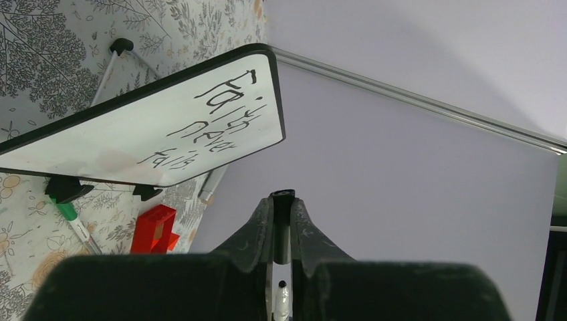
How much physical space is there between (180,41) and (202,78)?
25.7 centimetres

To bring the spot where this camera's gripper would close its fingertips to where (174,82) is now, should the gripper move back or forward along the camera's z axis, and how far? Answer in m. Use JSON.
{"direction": "forward", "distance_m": 0.033}

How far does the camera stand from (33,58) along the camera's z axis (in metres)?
0.22

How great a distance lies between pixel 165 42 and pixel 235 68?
228 millimetres

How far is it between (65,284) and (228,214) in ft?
2.70

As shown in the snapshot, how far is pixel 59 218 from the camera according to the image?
0.29 metres

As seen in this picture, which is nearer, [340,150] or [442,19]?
[442,19]

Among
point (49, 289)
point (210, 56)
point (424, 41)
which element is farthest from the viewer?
point (424, 41)

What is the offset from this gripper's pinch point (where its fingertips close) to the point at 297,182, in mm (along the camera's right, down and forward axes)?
(40, 38, 699)

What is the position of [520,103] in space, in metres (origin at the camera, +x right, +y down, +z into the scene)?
(0.628, -0.160, 0.757)

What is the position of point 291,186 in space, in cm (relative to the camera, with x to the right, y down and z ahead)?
(1.8, 6.7, 84.7)

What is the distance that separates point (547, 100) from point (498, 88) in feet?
0.40

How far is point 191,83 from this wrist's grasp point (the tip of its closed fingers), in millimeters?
102

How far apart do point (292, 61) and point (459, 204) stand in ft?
2.16

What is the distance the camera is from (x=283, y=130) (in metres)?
0.40

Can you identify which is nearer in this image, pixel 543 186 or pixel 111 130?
pixel 111 130

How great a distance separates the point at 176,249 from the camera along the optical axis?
0.68 meters

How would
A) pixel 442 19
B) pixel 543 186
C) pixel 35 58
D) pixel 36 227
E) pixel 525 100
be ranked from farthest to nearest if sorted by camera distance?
pixel 543 186 → pixel 525 100 → pixel 442 19 → pixel 36 227 → pixel 35 58

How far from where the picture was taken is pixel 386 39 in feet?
2.27

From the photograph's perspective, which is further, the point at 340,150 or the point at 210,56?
the point at 340,150

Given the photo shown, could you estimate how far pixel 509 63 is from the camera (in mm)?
637

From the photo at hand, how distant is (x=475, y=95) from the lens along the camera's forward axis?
0.78m

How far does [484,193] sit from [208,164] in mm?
812

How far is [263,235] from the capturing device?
0.09 metres

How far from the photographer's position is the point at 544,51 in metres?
0.58

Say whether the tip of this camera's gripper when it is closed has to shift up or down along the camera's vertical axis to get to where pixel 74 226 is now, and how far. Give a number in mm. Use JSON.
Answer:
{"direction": "down", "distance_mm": 49}

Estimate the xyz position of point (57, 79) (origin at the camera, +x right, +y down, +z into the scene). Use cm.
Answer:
(-19.3, -7.1, 24.1)
